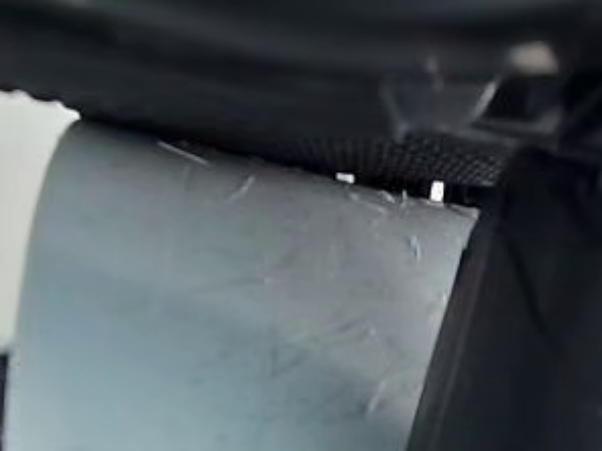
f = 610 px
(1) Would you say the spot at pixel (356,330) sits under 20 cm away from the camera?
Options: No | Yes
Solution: Yes
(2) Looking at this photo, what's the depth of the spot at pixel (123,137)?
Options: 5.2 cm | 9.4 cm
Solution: 9.4 cm
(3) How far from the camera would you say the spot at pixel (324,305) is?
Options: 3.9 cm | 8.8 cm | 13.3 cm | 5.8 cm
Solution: 8.8 cm
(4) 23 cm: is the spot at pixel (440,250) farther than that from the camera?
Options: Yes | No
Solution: No
